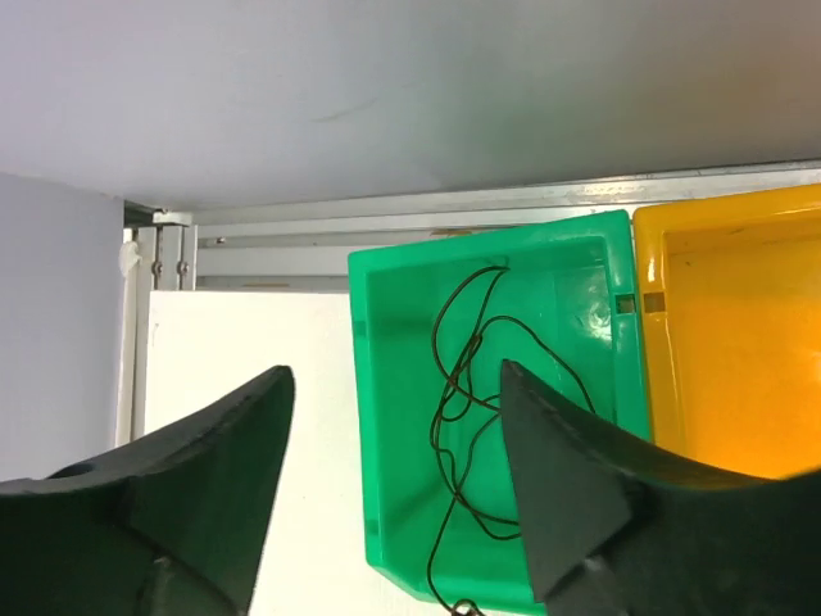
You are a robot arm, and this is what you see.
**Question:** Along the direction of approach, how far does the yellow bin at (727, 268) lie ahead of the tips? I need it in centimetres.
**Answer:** 8.6 centimetres

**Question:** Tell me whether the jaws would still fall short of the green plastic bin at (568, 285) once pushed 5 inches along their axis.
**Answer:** no

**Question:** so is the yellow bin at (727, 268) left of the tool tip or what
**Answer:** no

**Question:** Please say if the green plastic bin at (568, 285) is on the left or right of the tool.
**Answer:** right

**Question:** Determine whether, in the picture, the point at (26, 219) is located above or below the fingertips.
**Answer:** above

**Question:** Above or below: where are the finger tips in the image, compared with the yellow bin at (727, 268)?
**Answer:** below

